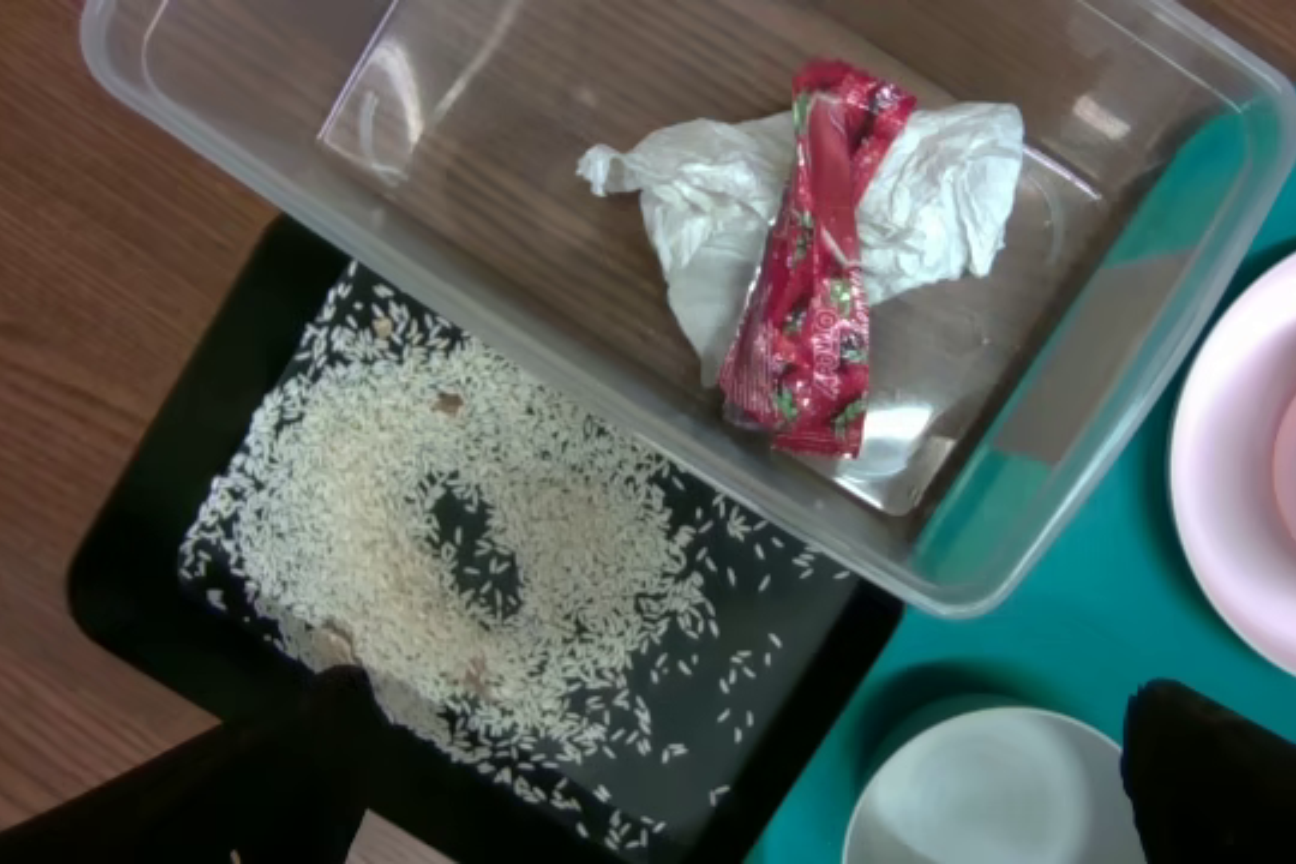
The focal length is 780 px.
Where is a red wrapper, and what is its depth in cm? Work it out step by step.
Pixel: (812, 265)
Endpoints: (785, 449), (845, 63)
Size in pixels = sqrt((845 - 785)**2 + (449 - 63)**2) = 391 px
True size ~ 13.4 cm
Distance = focal length * true size / size in pixels = 780 * 13.4 / 391 = 26.7 cm
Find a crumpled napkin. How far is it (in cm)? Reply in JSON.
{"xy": [949, 205], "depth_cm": 27.3}
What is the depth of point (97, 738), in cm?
32.6
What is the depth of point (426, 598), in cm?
32.1
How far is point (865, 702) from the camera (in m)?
0.324
